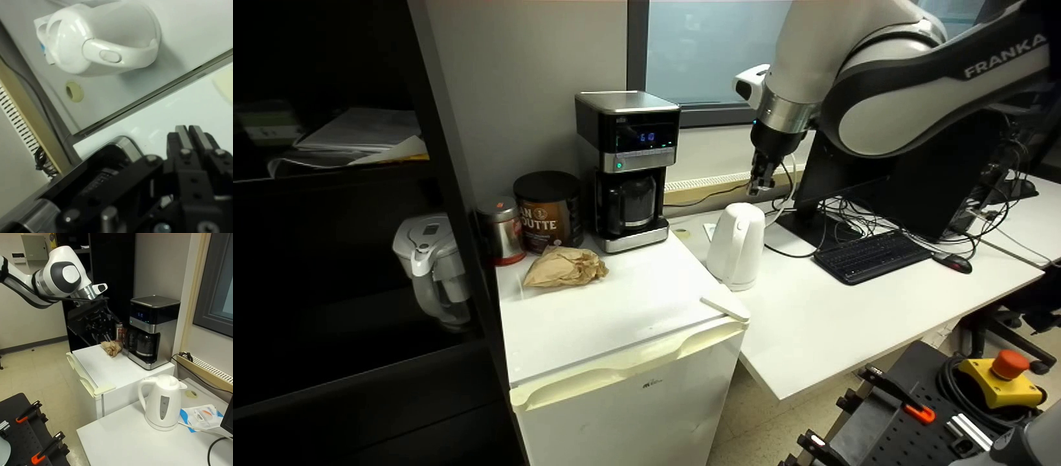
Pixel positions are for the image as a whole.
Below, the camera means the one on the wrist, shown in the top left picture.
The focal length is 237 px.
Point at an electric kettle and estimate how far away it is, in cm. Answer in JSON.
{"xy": [123, 29], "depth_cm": 47.1}
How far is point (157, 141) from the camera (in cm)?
49.4
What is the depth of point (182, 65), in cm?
59.1
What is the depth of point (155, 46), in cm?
49.9
